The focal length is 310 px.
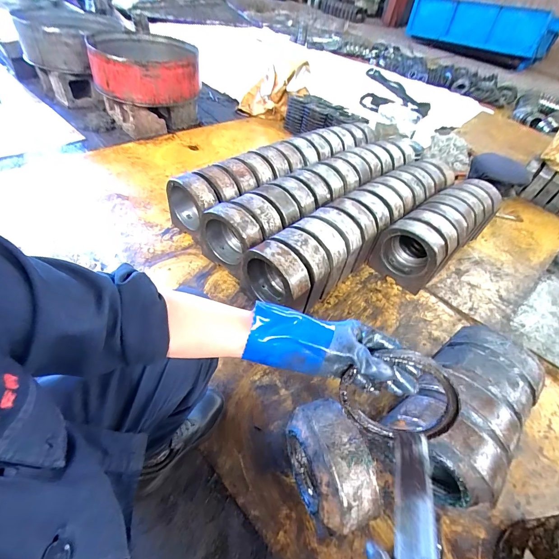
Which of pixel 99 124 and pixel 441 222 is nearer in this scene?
pixel 441 222

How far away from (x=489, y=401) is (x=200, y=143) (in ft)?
5.468

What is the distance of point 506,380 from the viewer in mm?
702

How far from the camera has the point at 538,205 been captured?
1767 mm

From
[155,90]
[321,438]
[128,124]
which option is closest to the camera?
[321,438]

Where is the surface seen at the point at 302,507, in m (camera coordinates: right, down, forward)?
(0.053, 0.521, 0.700)

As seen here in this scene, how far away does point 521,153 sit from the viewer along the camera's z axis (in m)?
2.021

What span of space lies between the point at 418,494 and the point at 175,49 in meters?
1.933

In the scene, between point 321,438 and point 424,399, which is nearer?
point 321,438

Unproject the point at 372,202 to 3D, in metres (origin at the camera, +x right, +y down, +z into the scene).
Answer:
(0.361, -0.297, 1.183)

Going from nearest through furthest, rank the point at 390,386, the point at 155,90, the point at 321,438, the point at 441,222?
1. the point at 390,386
2. the point at 321,438
3. the point at 441,222
4. the point at 155,90

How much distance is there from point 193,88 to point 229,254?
3.287 feet

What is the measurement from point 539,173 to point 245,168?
168.6 cm

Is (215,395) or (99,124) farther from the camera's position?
(99,124)

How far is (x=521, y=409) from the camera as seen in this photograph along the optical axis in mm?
685

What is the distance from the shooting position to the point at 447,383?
403 mm

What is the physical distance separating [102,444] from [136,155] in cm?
149.2

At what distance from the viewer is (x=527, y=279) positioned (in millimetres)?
1292

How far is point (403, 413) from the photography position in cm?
68.3

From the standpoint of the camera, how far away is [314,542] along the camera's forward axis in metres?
0.659

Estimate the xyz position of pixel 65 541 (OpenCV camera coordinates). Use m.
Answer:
(-0.169, 0.206, 0.241)

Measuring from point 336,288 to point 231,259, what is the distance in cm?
40.6

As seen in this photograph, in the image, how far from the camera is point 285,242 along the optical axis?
36.82 inches
